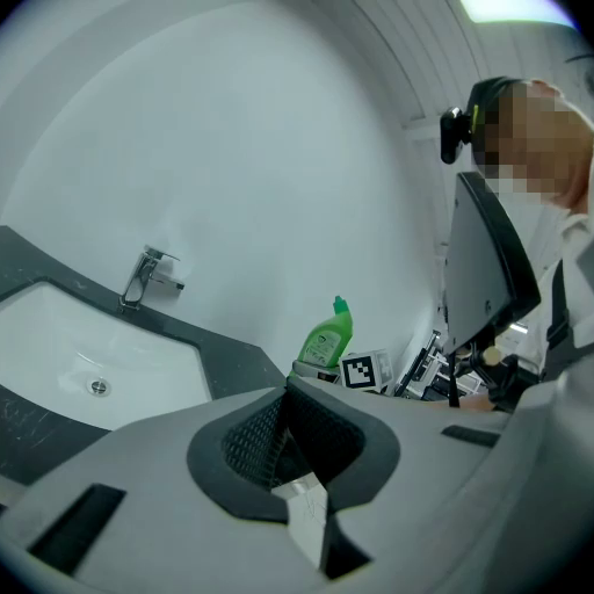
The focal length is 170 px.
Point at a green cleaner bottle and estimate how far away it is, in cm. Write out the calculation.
Pixel: (324, 347)
Edge pixels: (316, 326), (347, 344)
Size in pixels = √((347 − 316)² + (344 − 326)²) = 36 px
Actual size ≈ 7.8 cm
Distance from the camera = focal length × actual size / size in pixels = 170 × 7.8 / 36 = 36.8 cm
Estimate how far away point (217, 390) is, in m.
0.320
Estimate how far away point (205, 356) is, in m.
0.419
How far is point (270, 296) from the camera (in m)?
0.695
